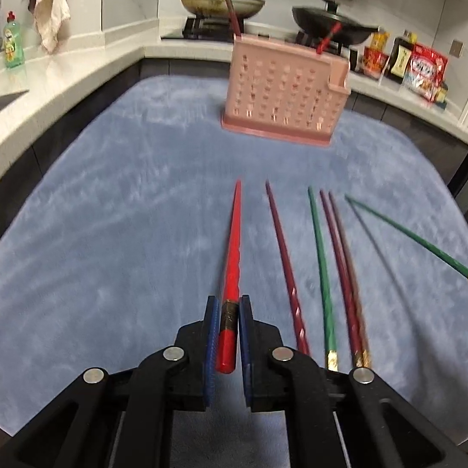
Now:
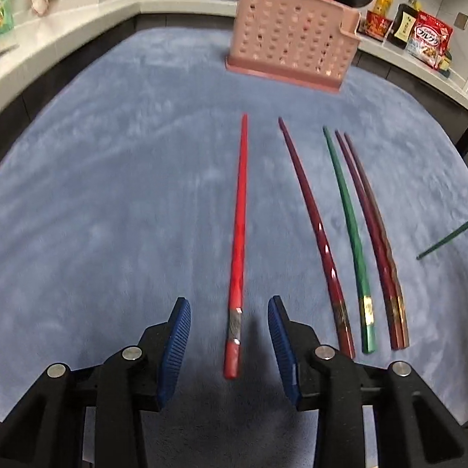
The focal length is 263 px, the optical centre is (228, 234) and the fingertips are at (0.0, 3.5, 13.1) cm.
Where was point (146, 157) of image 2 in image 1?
[144, 225]
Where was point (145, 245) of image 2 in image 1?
[142, 307]
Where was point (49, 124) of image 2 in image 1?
[58, 182]
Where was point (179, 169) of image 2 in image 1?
[172, 238]
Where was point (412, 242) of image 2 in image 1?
[386, 296]
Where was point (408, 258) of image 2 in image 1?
[380, 312]
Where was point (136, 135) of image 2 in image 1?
[136, 202]
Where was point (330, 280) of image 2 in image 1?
[299, 339]
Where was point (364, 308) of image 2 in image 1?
[328, 362]
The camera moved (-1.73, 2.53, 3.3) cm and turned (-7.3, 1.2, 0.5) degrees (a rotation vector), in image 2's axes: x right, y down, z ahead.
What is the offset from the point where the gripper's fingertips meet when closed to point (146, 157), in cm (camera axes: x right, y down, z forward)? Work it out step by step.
In image 1: (144, 225)
Lens distortion: too large to triangulate
Estimated depth ≈ 20.5 cm
Right of the camera ≈ -6.8 cm
Down from the camera ≈ -6.4 cm
Offset = (right, down, depth) − fingertips = (-6.8, -6.4, 20.5) − (0.0, 3.5, 13.1) = (-6.8, -9.9, 7.4) cm
Would closing now pinch that exact spot? no
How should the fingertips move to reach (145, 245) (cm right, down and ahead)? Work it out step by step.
In image 1: (142, 307)
Lens distortion: too large to triangulate
Estimated depth ≈ 16.4 cm
Right of the camera = (x − centre x) × depth ÷ focal length = (145 − 228) × 16.4 ÷ 263 = -5.2 cm
Down from the camera = (y − centre y) × depth ÷ focal length = (245 − 234) × 16.4 ÷ 263 = 0.7 cm
Offset = (right, down, depth) − fingertips = (-5.2, 0.7, 16.4) − (0.0, 3.5, 13.1) = (-5.2, -2.8, 3.3) cm
Would closing now pinch that exact spot? no
